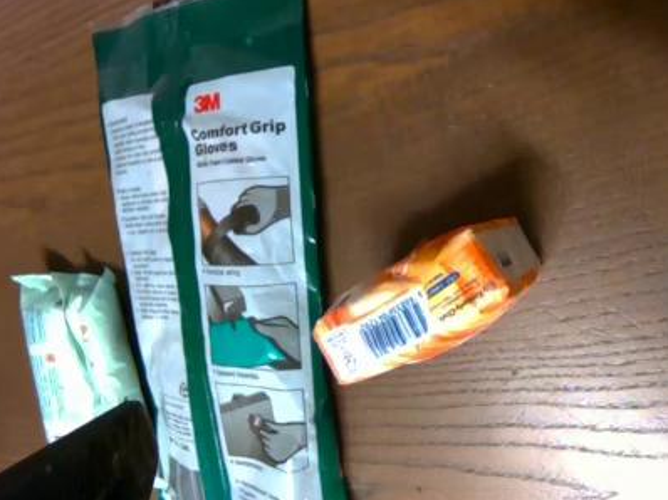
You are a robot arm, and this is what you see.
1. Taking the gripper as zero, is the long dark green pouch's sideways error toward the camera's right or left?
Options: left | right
left
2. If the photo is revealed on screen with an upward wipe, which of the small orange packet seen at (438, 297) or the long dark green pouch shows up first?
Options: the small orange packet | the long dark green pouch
the small orange packet
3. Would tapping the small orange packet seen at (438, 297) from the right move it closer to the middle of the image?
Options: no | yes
yes
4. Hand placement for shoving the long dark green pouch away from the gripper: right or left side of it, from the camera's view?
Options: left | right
right
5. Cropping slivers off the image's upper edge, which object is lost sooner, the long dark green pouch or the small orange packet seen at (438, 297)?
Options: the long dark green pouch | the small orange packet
the long dark green pouch
